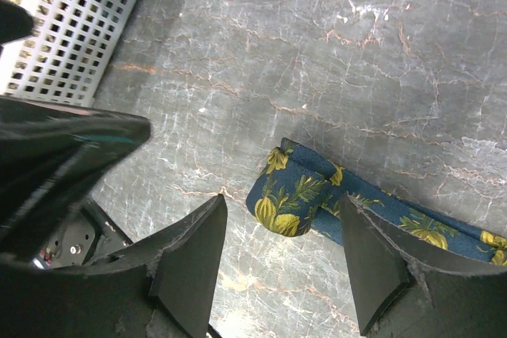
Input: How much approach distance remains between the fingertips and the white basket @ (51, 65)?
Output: 17.7cm
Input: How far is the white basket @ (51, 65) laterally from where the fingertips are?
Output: Left: 22.1cm
